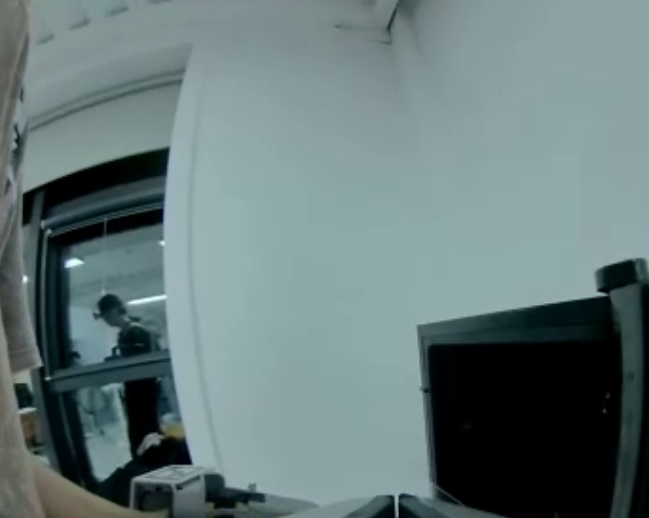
camera depth of point (298, 272) = 1100 millimetres
estimated depth of point (336, 424) = 941 millimetres
point (625, 185) vs point (448, 120) nearer = point (625, 185)
point (274, 296) z-depth = 1066 millimetres
real distance point (625, 185) to point (395, 463) = 1153 millimetres
range point (410, 444) to point (298, 272) = 808 millimetres
point (274, 296) to point (336, 424) straight line = 523 millimetres
